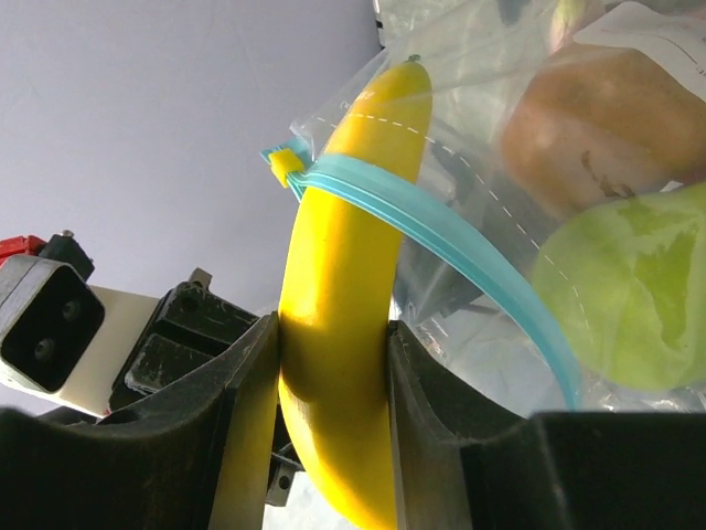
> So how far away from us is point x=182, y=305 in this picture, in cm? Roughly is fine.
21 cm.
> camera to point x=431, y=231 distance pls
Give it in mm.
Its depth is about 129 mm.
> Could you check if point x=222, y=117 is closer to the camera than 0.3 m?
no
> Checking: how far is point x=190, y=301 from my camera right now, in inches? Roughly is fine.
About 8 in from the camera.
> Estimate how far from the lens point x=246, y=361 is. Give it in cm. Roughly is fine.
That's 10 cm.
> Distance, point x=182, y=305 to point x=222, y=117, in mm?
It comes to 422 mm.
